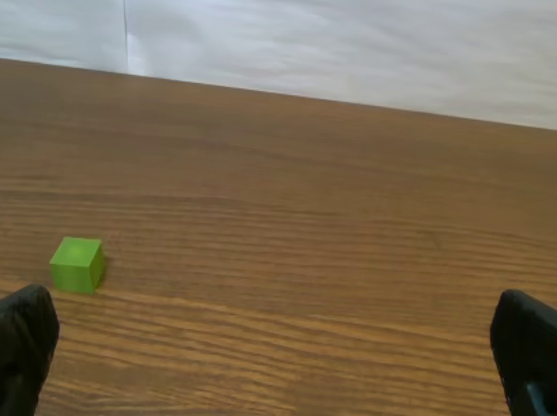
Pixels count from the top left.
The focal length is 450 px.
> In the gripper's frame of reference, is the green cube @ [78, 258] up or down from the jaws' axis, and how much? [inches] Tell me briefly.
Shift 4.7 inches down.
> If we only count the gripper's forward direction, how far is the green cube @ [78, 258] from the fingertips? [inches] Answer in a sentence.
To be level with the green cube @ [78, 258], the gripper must still advance 6.4 inches.
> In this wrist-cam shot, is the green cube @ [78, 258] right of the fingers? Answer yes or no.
no
